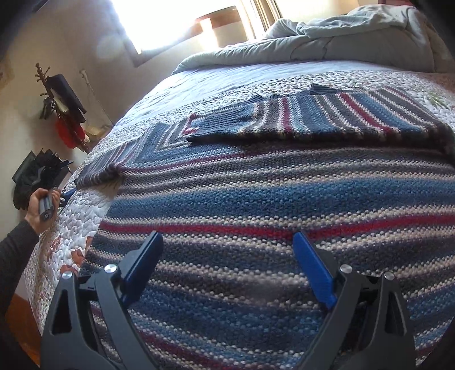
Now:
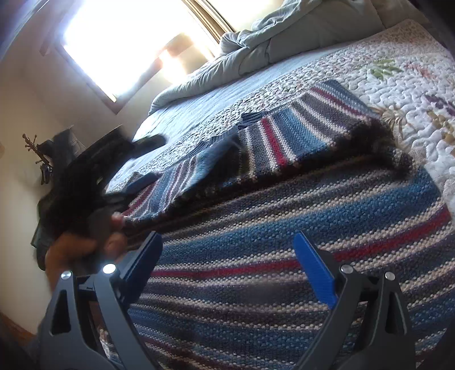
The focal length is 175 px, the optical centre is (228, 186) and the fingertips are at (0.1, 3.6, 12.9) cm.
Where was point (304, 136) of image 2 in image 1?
[387, 118]
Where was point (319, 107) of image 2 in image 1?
[401, 102]
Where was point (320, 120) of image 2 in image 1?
[405, 111]
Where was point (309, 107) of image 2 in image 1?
[389, 99]
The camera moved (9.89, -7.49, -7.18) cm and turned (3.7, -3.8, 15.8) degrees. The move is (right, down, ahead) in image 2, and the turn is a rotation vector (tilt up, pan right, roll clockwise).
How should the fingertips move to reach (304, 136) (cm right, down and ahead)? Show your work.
Match in image 1: (387, 118)
Lens distortion: too large to triangulate
Estimated depth ≈ 20.1 cm
Right of the camera ≈ 9.7 cm
Down from the camera ≈ -6.4 cm
From the fingertips = (right, down, depth) − fingertips = (9.7, -6.4, 20.1) − (0.1, 3.6, 12.9) = (9.6, -10.0, 7.2) cm
If I closed now, would that point be between the fingertips? no
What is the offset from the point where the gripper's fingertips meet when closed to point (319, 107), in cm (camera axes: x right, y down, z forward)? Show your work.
Match in image 1: (401, 102)
Lens distortion: too large to triangulate
Estimated depth ≈ 20.4 cm
Right of the camera ≈ 12.8 cm
Down from the camera ≈ -11.2 cm
From the fingertips = (right, down, depth) − fingertips = (12.8, -11.2, 20.4) − (0.1, 3.6, 12.9) = (12.7, -14.8, 7.5) cm
If I closed now, would that point be between the fingertips? no
